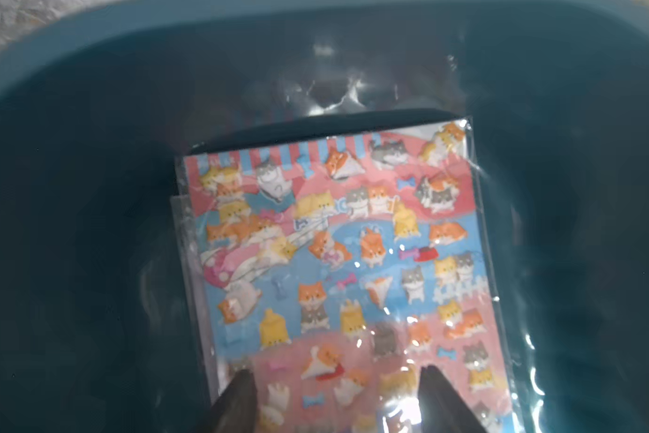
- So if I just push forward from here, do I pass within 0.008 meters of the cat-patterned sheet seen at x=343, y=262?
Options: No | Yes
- No
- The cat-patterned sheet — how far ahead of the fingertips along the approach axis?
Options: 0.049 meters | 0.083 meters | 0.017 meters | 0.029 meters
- 0.029 meters
